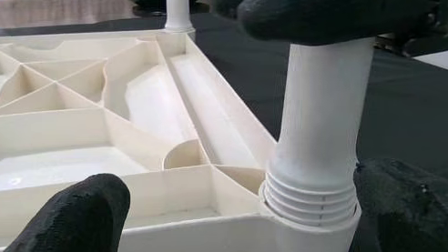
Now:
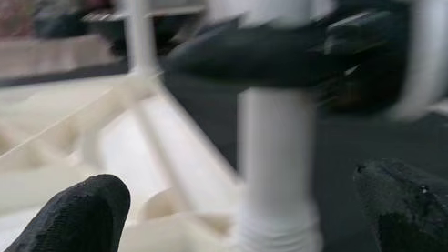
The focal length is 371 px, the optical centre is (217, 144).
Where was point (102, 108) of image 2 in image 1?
[127, 60]
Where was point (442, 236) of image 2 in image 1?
on the gripper
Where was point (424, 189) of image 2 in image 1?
on the gripper
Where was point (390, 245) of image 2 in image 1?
on the gripper
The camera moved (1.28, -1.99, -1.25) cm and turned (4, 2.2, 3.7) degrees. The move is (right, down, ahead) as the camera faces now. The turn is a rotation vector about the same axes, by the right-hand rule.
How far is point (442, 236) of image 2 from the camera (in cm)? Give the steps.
Match in image 1: it moves with the camera, so can't triangulate
Depth by eye ~ 6.7 cm
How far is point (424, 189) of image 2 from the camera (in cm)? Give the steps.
Match in image 1: it moves with the camera, so can't triangulate
Depth by eye ~ 7.2 cm
